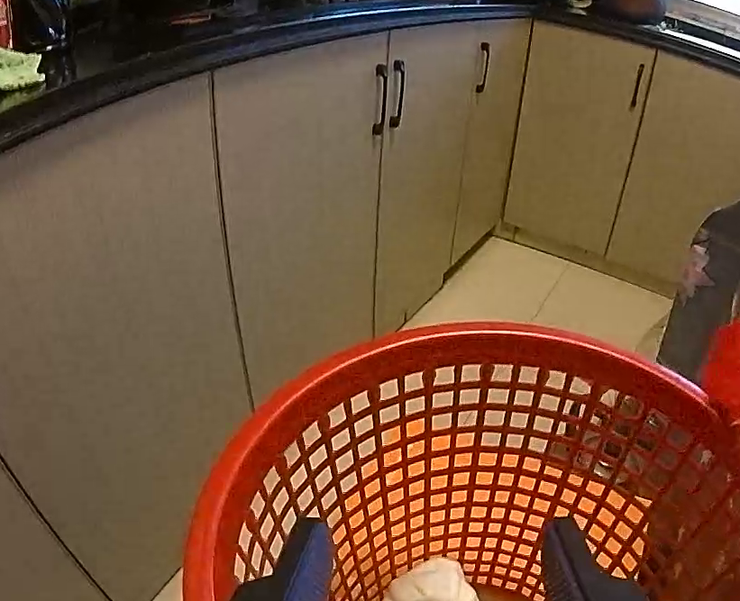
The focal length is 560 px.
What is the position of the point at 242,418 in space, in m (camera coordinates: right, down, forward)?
(-0.212, 0.187, 0.877)

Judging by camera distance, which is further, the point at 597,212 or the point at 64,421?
the point at 597,212

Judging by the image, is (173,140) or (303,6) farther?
(303,6)

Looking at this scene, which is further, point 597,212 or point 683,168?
point 597,212

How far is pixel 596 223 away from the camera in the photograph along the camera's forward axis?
157.0 centimetres

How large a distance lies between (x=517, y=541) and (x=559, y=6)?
1.57 metres

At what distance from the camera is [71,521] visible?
0.58m

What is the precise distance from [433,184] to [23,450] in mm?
980

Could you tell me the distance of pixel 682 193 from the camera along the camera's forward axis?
53.74 inches

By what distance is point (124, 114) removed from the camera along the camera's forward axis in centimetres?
50.8

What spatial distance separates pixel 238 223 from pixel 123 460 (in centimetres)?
34.4

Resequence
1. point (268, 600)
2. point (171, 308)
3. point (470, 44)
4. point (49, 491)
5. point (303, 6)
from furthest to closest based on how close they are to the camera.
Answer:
1. point (470, 44)
2. point (303, 6)
3. point (171, 308)
4. point (49, 491)
5. point (268, 600)

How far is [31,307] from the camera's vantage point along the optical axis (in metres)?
0.48

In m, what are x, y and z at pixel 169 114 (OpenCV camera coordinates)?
(-0.222, -0.208, 0.558)

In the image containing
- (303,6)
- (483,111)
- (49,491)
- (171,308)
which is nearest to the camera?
(49,491)

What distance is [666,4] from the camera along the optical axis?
4.763ft

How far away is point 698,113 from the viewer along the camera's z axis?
1.24 meters

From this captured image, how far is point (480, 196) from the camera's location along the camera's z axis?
152.0 centimetres

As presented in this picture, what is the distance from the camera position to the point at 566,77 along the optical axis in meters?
1.41

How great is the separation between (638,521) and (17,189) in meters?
0.54

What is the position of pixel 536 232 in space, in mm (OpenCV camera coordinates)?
(524, -225, 1707)

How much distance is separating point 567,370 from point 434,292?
4.157 feet

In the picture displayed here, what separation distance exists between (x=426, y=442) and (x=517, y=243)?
1.60 metres
